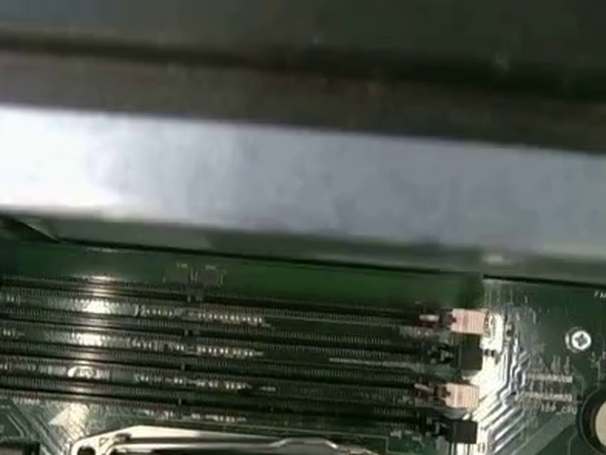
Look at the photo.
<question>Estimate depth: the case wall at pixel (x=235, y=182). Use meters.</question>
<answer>roughly 0.038 m</answer>
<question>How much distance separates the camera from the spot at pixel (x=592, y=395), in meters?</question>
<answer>roughly 0.188 m</answer>
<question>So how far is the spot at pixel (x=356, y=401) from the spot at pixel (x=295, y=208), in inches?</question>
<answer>roughly 6.0 in</answer>
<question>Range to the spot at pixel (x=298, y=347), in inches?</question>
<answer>roughly 7.2 in</answer>
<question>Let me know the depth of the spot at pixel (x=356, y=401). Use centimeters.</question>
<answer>roughly 18.1 cm</answer>
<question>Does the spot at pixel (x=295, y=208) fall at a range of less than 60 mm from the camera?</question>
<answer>yes</answer>
